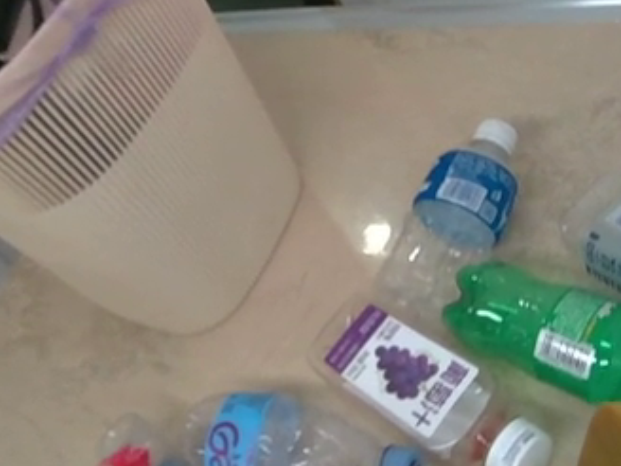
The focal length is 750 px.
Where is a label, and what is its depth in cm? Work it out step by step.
Location: (402, 372)
Endpoints: (373, 403), (422, 336)
Apparent size = sqrt((422 - 373)^2 + (403 - 336)^2) = 83 px
Real size: about 5.3 cm
Depth = focal length * real size / apparent size = 750 * 5.3 / 83 = 47.9 cm
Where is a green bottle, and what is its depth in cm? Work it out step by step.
Location: (599, 349)
Endpoints: (577, 395), (615, 301)
Apparent size = sqrt((615 - 577)^2 + (395 - 301)^2) = 101 px
Real size: about 5.6 cm
Depth = focal length * real size / apparent size = 750 * 5.6 / 101 = 41.6 cm
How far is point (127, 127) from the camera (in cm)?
49.1
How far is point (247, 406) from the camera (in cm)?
50.2
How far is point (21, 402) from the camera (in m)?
0.686
